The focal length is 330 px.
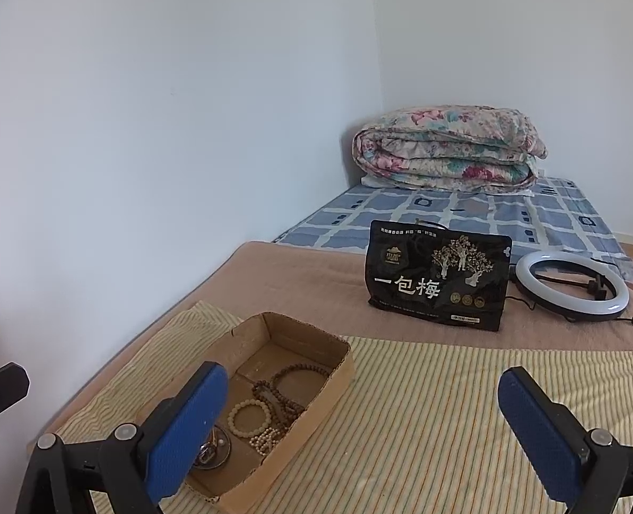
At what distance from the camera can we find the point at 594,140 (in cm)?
108.4

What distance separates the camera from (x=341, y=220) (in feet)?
3.329

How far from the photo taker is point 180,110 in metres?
0.609

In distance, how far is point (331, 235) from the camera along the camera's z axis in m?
0.908

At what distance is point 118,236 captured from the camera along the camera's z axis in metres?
0.536

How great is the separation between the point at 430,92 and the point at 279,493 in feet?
5.503

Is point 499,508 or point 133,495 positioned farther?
point 499,508

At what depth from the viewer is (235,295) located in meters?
0.659

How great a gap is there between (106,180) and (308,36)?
2.688 feet

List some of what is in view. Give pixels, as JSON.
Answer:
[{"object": "ring light", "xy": [572, 293]}]

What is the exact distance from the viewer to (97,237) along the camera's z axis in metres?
0.499

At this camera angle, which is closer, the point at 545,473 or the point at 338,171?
the point at 545,473

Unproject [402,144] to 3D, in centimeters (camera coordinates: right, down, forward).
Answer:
(31.8, -42.9, 116.0)

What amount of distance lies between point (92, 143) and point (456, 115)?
43.69 inches

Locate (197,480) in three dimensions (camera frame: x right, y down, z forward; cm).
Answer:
(-14.7, 25.2, 29.5)

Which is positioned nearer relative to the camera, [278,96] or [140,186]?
[140,186]

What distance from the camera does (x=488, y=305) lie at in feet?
1.429

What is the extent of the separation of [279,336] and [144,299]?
32.5 centimetres
